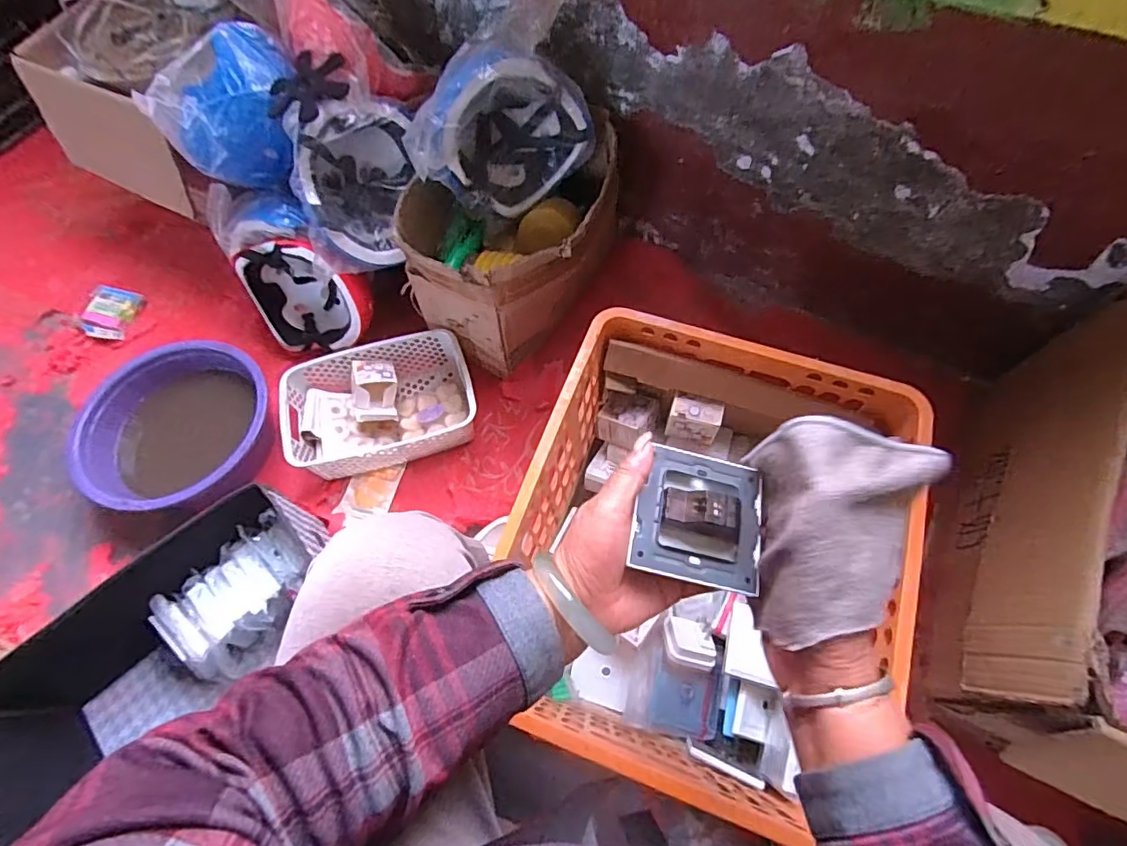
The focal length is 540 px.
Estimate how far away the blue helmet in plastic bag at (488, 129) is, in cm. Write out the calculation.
Edge pixels: (441, 73), (584, 165)
Real size ≈ 24.8 cm
Size in pixels = √((584 - 441)² + (165 - 73)²) = 170 px
Depth = focal length × real size / size in pixels = 540 × 24.8 / 170 = 78.8 cm
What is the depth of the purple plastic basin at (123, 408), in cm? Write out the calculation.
Edge pixels: (69, 433), (269, 433)
Real size ≈ 32.9 cm
Size in pixels = 269 - 69 = 200 px
Depth = focal length × real size / size in pixels = 540 × 32.9 / 200 = 88.8 cm
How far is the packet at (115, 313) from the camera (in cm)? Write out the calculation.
Edge pixels: (124, 289), (95, 339)
Real size ≈ 11.3 cm
Size in pixels = √((124 - 95)² + (339 - 289)²) = 58 px
Depth = focal length × real size / size in pixels = 540 × 11.3 / 58 = 105.2 cm
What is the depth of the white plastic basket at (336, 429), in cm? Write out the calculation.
Edge pixels: (279, 431), (472, 383)
Real size ≈ 33.5 cm
Size in pixels = √((472 - 279)² + (431 - 383)²) = 199 px
Depth = focal length × real size / size in pixels = 540 × 33.5 / 199 = 90.9 cm
